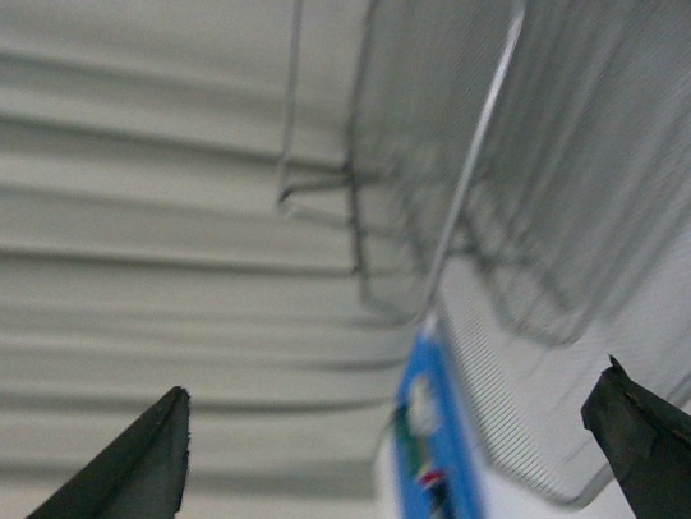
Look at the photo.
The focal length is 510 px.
(1) How much distance separates the camera from the surface at (224, 0)? Answer in centimeters.
Solution: 52.4
(2) From where the camera stands, is the surface at (470, 481) or the surface at (664, 408) closer?
Solution: surface at (664, 408)
(3) Tell me whether the surface at (363, 196) is closer to the camera than the surface at (662, 436).
Solution: No.
(4) What is the direct line distance between the surface at (363, 196) and the surface at (224, 0)? Answer in centimeters.
Solution: 24.6
(5) Tell me the distance from the camera to the surface at (673, 441). Answer in centimeters.
Solution: 7.9
(6) How far into the scene is the surface at (188, 18), counting from the camera? Answer in centimeters.
Solution: 53.0
